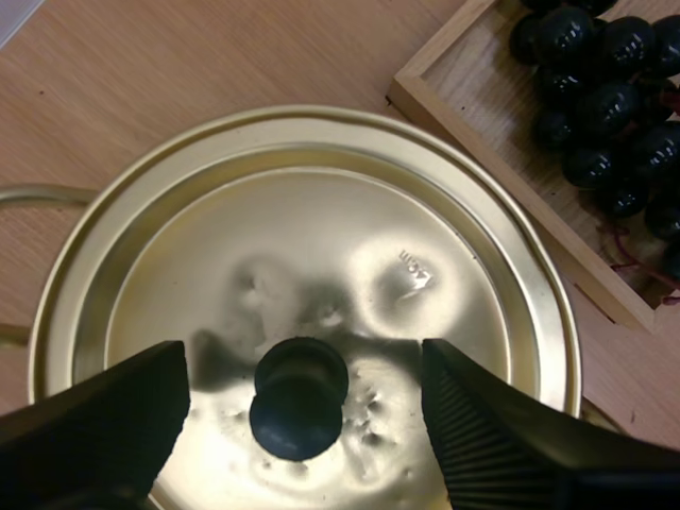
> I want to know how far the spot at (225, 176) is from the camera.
128 mm
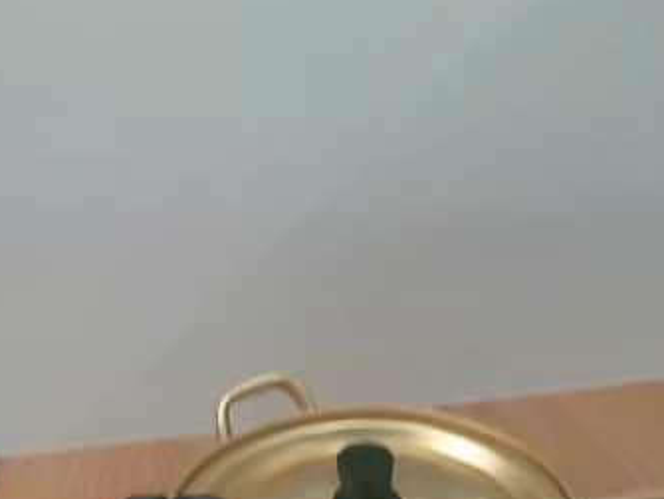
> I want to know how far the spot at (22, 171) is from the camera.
427 mm
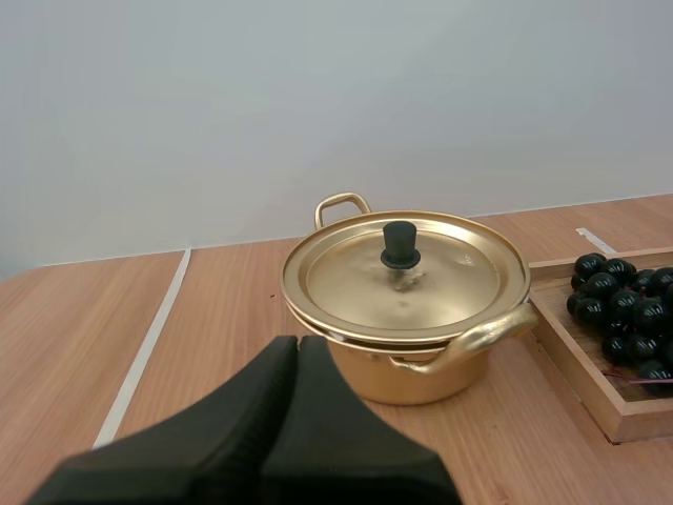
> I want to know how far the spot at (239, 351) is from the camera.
331 mm
